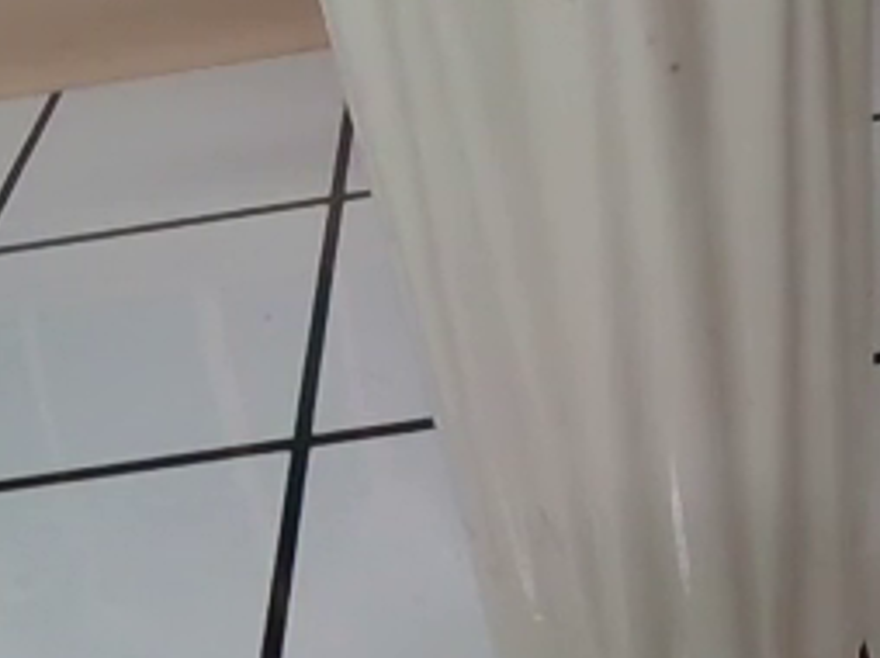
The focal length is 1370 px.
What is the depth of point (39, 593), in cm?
26.3
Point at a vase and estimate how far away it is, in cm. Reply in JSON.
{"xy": [608, 206], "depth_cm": 13.7}
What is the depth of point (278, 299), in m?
0.330
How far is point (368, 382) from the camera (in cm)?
30.0
